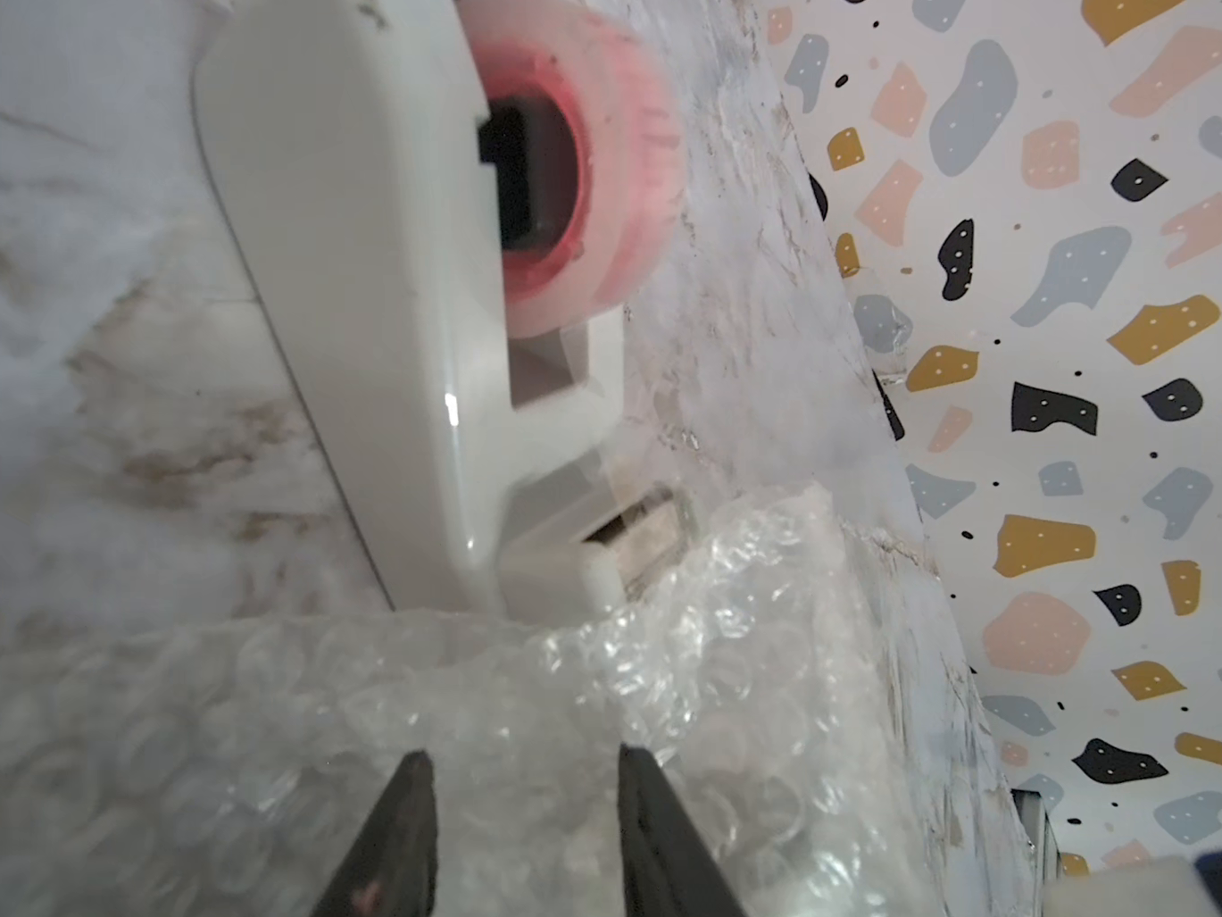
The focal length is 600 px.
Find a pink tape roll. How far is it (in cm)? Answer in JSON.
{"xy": [615, 162], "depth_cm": 8.3}
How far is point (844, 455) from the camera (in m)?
0.300
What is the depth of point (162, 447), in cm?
9.1
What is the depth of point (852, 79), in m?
0.360
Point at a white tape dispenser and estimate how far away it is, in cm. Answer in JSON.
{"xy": [392, 300], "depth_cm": 8.4}
